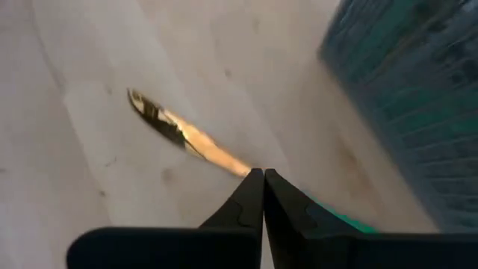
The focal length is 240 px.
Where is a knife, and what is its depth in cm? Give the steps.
Location: (181, 133)
Edges: (179, 146), (192, 124)
Apparent span = √((192 - 179)² + (146 - 124)²) = 26 px
True span ≈ 2.0 cm
Depth = focal length · true span / apparent span = 240 · 2.0 / 26 = 18.5 cm
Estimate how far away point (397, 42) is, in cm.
13.2
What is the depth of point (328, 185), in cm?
18.8
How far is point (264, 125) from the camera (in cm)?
19.8
